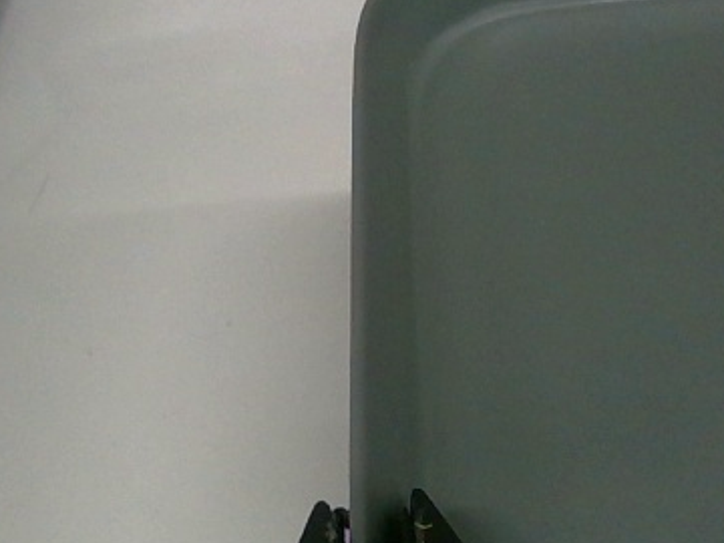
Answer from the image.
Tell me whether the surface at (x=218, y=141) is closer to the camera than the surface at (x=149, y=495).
no
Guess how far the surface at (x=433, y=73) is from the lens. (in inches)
approximately 6.0 inches
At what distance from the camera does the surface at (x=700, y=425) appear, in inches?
approximately 4.2 inches
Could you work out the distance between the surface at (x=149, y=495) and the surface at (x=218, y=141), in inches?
approximately 5.5 inches
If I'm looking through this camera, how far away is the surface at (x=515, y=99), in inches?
approximately 5.8 inches
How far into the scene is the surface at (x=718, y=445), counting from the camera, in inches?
approximately 4.1 inches
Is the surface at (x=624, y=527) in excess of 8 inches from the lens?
no
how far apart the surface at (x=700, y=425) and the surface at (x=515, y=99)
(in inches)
approximately 2.7 inches
